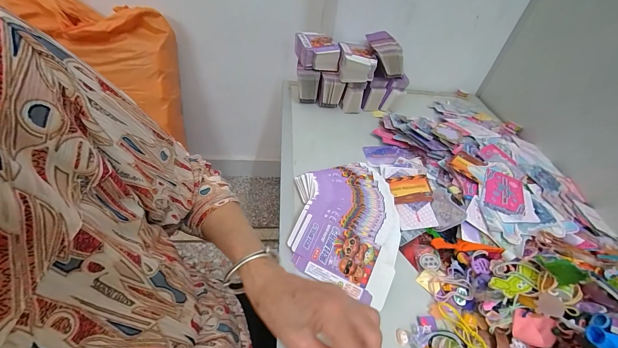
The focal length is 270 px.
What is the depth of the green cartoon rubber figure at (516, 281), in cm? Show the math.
Opposite edges: (493, 289), (533, 267)
Physical size ≈ 6.1 cm
Size in the image = √((533 - 493)² + (289 - 267)²) = 46 px
Distance from the camera = focal length · physical size / size in the image = 270 · 6.1 / 46 = 35.8 cm
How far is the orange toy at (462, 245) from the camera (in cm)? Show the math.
Opposite edges: (430, 243), (502, 248)
Physical size ≈ 11.2 cm
Size in the image = √((502 - 430)² + (248 - 243)²) = 72 px
Distance from the camera = focal length · physical size / size in the image = 270 · 11.2 / 72 = 42.0 cm
